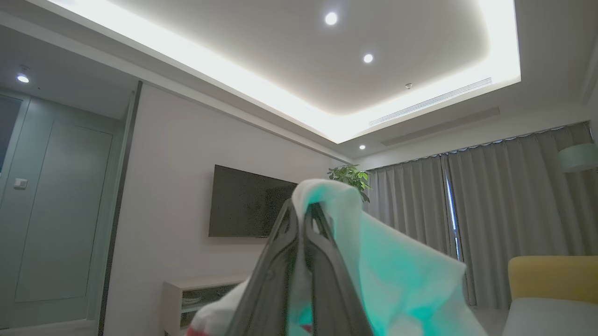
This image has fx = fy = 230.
In this picture, how far from the camera is the surface at (x=166, y=61) (feet)? Round it. Format: JSON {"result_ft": 7}
Work out whether the surface at (x=180, y=93) or the surface at (x=131, y=142) is the more distant one. Format: JSON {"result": "surface at (x=180, y=93)"}
Which is the far one, the surface at (x=470, y=198) or the surface at (x=455, y=65)? Format: JSON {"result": "surface at (x=470, y=198)"}
Need to know the nearer one: the surface at (x=212, y=47) or the surface at (x=344, y=119). Format: JSON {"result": "surface at (x=212, y=47)"}
Give an estimate of the distance between the surface at (x=131, y=142) and the surface at (x=455, y=65). Answer in feet. Round it. Format: JSON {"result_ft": 10}
